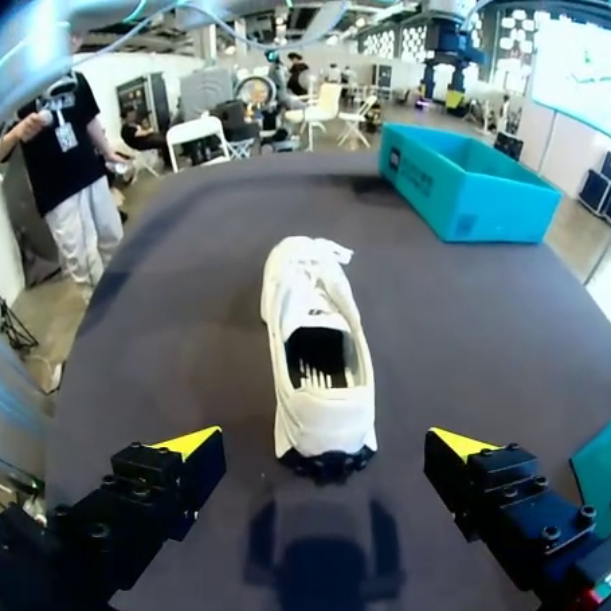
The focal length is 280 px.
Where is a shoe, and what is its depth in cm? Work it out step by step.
Location: (309, 312)
Edge pixels: (270, 351), (366, 341)
Size in the image = sqrt((366 - 270)^2 + (351 - 341)^2) = 97 px
Actual size: about 7.4 cm
Depth = focal length * actual size / size in the image = 280 * 7.4 / 97 = 21.4 cm
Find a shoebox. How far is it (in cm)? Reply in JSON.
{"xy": [466, 188], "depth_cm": 37.5}
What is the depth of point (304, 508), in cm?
21.3
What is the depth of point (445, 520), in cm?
20.1
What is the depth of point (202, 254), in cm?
43.3
